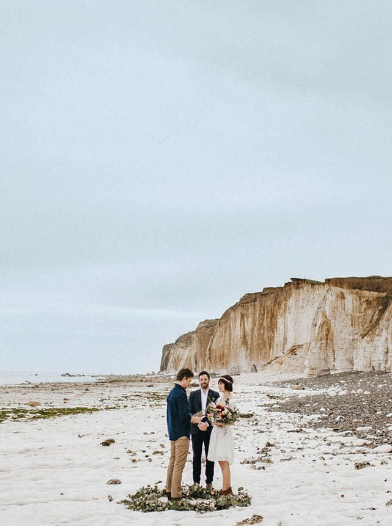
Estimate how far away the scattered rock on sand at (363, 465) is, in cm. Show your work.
Edges: (354, 466), (370, 464)
Physical span ≈ 27.1 cm
Span in the image = sqrt((370 - 354)^2 + (466 - 464)^2) = 16 px
Focal length ≈ 500 px
Depth = focal length * physical span / span in the image = 500 * 27.1 / 16 = 846.9 cm
